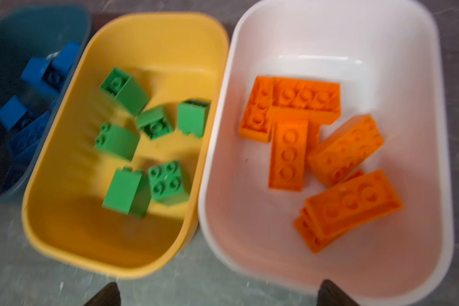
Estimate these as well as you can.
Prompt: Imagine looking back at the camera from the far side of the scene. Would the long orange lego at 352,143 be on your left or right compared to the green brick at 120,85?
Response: left

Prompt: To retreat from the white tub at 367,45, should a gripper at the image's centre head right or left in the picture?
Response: left

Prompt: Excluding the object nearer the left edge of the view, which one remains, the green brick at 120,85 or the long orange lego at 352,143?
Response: the long orange lego

